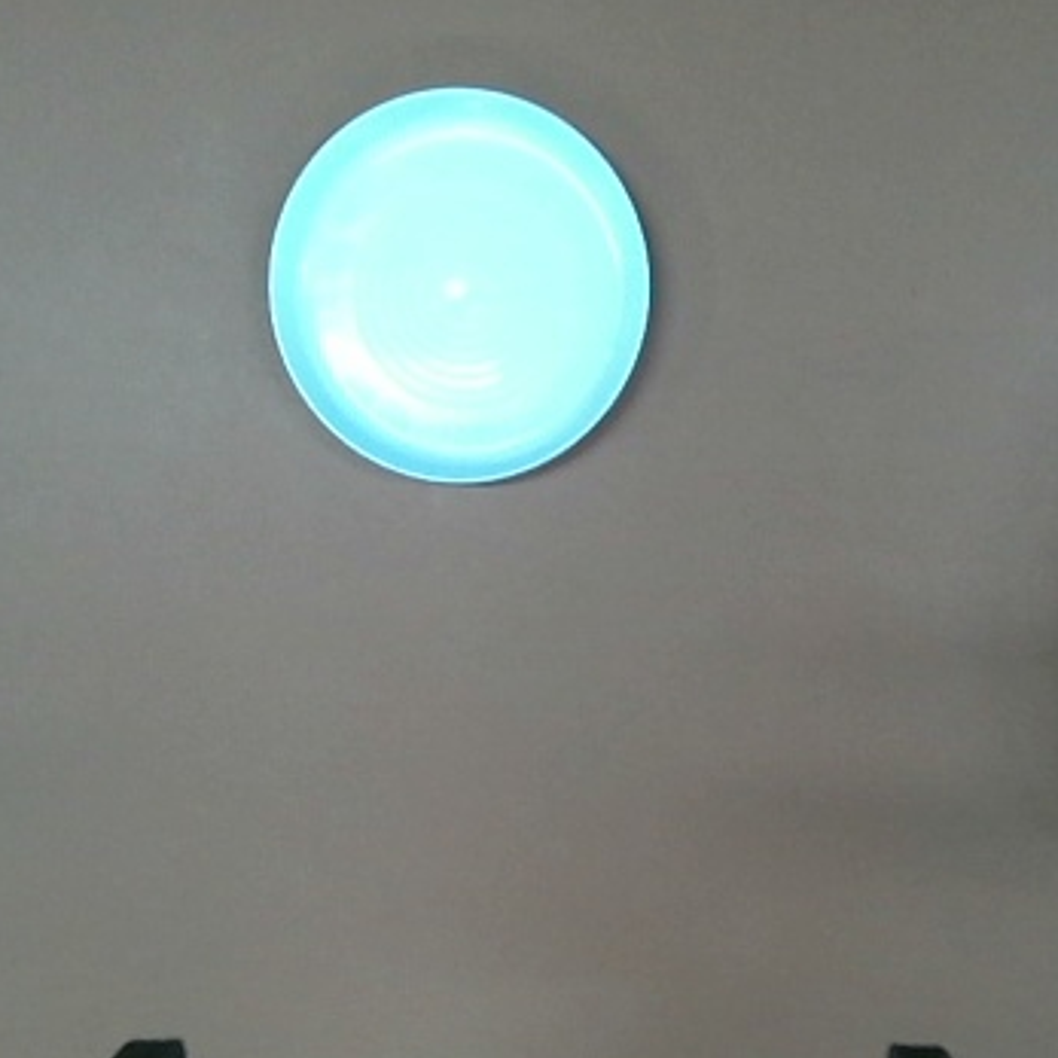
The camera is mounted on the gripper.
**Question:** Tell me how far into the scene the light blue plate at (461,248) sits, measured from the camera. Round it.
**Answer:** 23in

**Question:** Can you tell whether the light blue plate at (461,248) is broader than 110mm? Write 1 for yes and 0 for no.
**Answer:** 1

